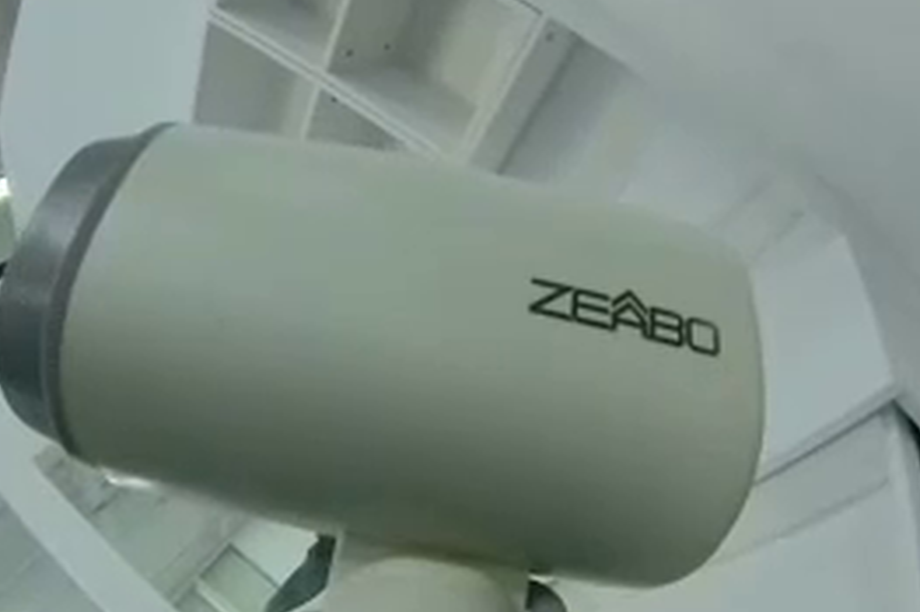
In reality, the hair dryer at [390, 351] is 6.8 cm wide.
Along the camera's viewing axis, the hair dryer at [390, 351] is 7.6 cm out.
